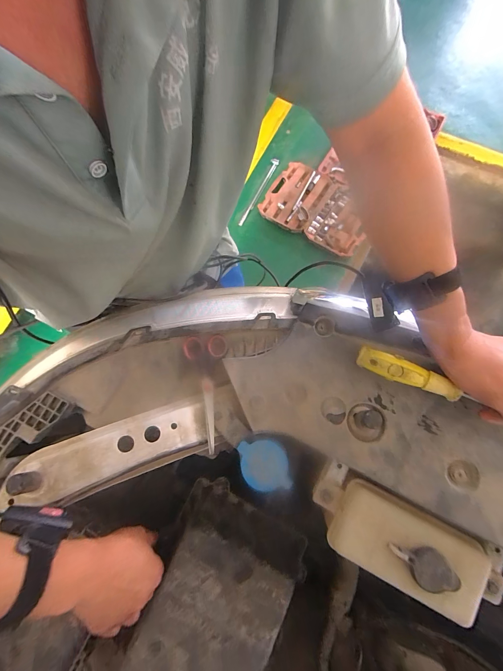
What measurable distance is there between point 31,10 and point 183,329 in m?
0.291

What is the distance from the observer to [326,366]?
0.361 meters

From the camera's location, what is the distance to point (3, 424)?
356 millimetres

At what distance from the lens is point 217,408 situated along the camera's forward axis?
0.362m

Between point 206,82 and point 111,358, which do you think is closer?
point 206,82

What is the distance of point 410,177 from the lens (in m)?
0.267

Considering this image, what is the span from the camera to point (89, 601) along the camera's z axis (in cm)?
28.8

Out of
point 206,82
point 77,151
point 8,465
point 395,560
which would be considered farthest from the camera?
point 8,465

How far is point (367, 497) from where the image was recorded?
344 mm

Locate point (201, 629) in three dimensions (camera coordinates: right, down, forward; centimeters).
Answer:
(-6.3, 37.1, 34.9)

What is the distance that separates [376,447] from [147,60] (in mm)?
396

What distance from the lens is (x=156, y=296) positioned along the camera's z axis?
0.428 metres

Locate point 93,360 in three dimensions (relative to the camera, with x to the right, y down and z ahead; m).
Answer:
(-0.215, 0.033, 0.375)

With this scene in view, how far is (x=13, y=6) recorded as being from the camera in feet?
0.416

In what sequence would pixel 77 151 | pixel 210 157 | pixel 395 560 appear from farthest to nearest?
pixel 395 560 → pixel 210 157 → pixel 77 151

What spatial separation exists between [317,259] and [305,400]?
1160mm

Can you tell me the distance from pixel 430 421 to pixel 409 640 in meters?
0.385

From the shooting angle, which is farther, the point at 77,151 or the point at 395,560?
the point at 395,560

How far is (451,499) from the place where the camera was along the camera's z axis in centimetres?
32.1

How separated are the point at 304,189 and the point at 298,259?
1.508 feet

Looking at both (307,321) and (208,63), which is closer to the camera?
(208,63)

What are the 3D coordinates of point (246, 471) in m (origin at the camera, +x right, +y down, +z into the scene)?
(-0.006, 0.167, 0.339)

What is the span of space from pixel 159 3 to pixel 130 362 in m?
0.338
